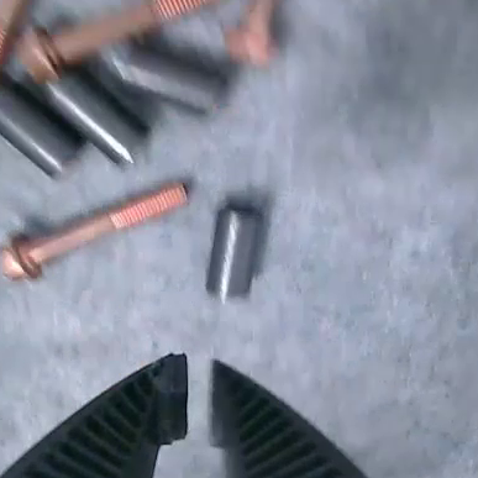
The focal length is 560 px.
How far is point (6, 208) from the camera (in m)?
0.22
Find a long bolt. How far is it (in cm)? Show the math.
Pixel: (24, 257)
Edge pixels: (0, 266), (184, 203)
Span in the image = sqrt((184 - 0)^2 + (266 - 203)^2) = 194 px
Actual span ≈ 7.2 cm
Depth = focal length * actual span / span in the image = 560 * 7.2 / 194 = 20.8 cm
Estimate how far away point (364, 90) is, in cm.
19.9
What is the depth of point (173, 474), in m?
0.27
